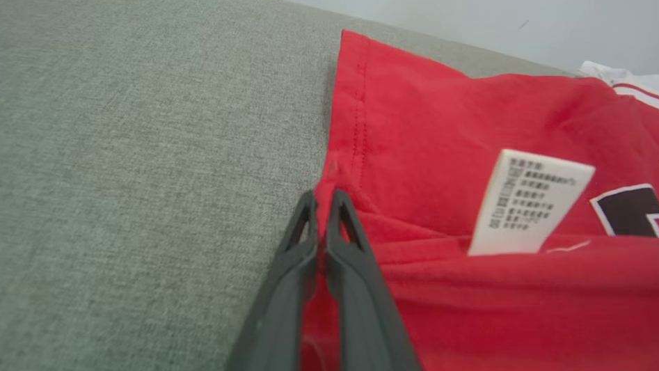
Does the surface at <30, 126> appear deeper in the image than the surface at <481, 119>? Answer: No.
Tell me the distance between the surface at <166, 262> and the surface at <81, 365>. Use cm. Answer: 3.6 centimetres.
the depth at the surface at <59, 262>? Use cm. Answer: 10.1 centimetres.
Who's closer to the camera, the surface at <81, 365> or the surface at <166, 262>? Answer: The surface at <81, 365>.
